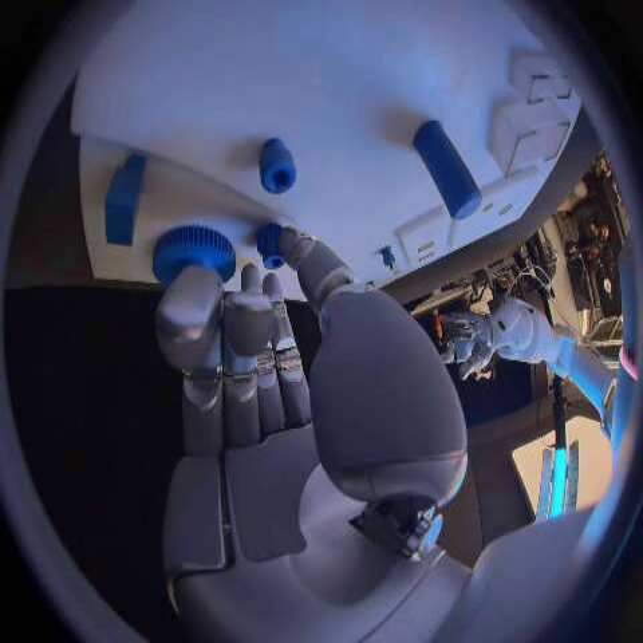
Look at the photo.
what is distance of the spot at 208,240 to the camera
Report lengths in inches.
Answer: About 3.7 in.
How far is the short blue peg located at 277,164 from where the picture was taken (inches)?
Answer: About 2.0 in.
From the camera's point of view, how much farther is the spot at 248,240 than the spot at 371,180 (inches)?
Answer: About 1.3 in.
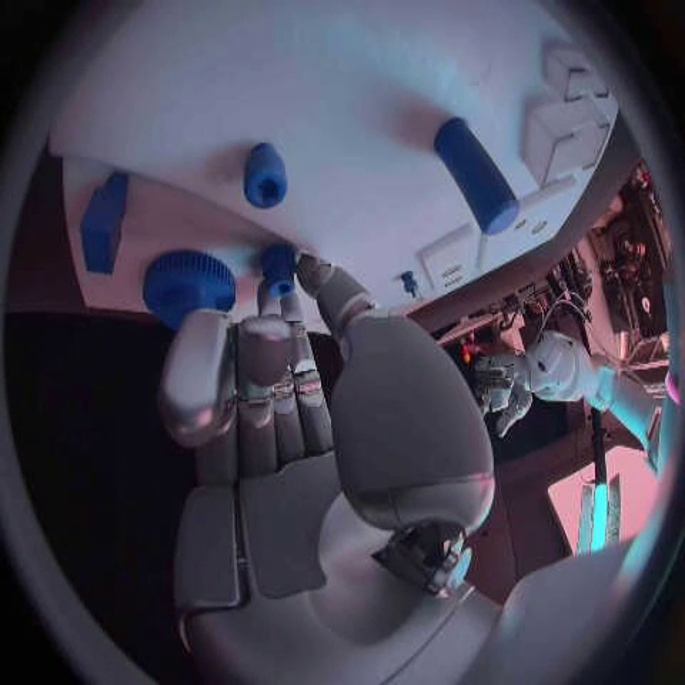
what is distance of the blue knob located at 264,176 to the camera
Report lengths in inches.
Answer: About 1.7 in.
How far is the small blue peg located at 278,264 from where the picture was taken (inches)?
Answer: About 4.2 in.
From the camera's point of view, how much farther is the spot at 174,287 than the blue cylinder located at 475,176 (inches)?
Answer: About 1.5 in.
